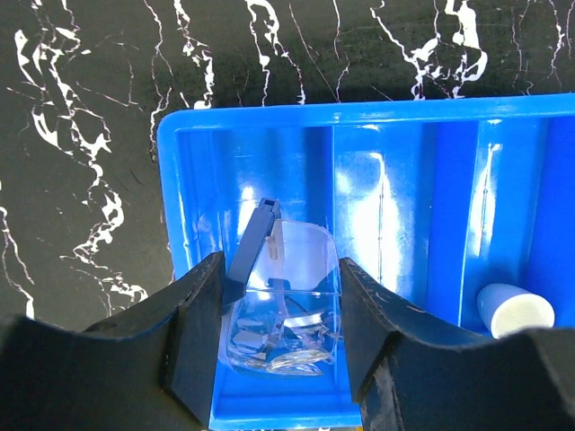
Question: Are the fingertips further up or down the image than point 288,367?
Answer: up

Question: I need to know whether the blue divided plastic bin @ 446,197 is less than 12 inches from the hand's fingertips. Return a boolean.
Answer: true

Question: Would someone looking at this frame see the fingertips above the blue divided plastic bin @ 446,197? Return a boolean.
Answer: false

